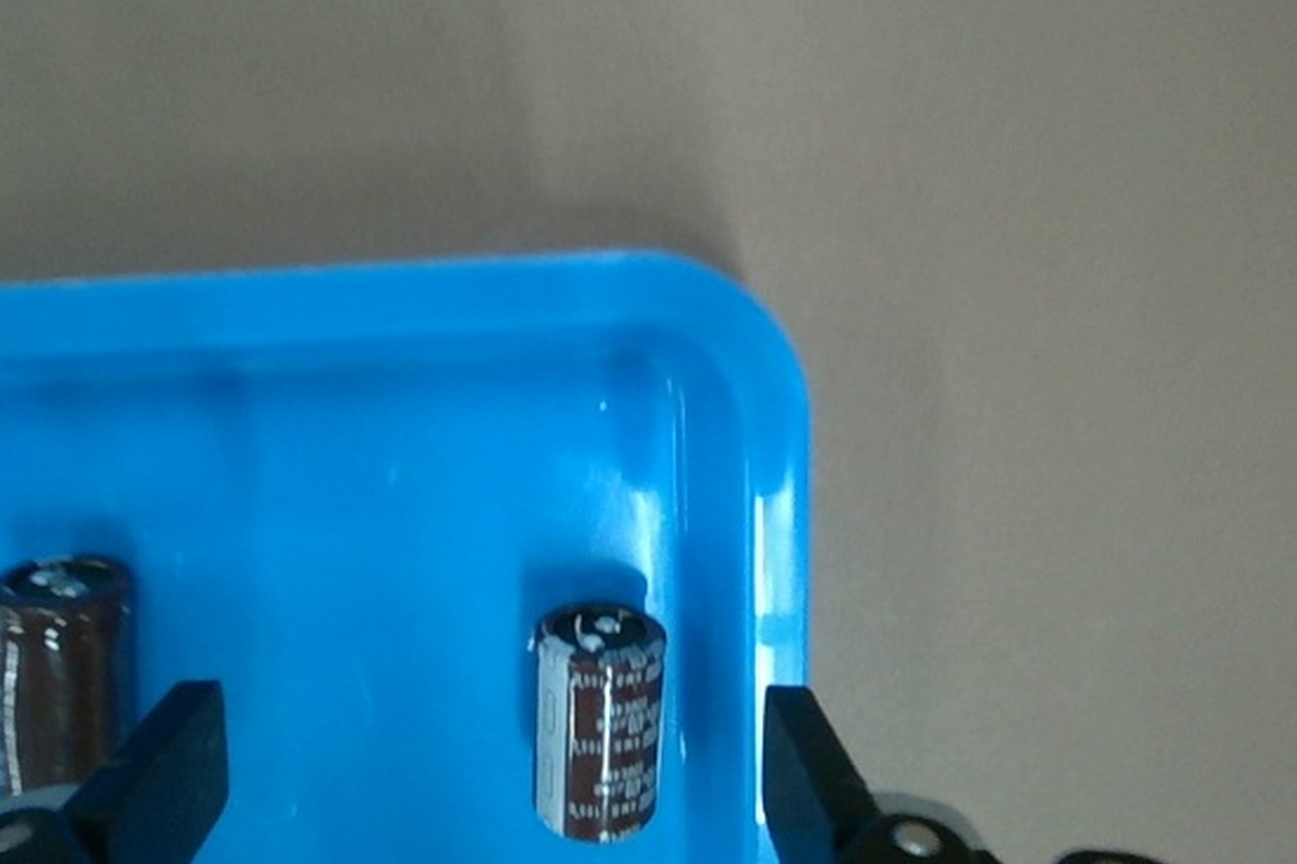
Question: length the electrolytic capacitor please
[A] 52 mm
[B] 111 mm
[C] 11 mm
[D] 24 mm
Answer: A

Question: teleop here, will the electrolytic capacitor fit between the pads at 40 mm open?
[A] Yes
[B] No
Answer: A

Question: Where along the depth axis is the electrolytic capacitor, counting from the camera?
[A] 195 mm
[B] 45 mm
[C] 94 mm
[D] 404 mm
Answer: A

